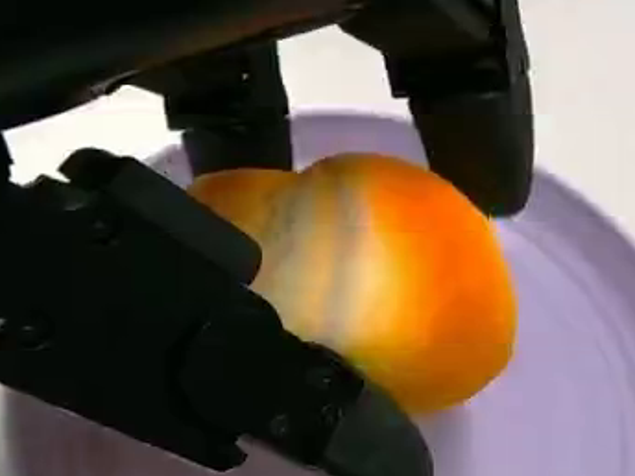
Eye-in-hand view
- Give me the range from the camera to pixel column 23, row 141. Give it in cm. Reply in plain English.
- I'd estimate 27.8 cm.
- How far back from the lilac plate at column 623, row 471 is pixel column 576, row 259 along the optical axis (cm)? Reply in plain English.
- 4.0 cm more distance.
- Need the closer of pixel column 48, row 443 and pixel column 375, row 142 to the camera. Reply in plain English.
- pixel column 48, row 443
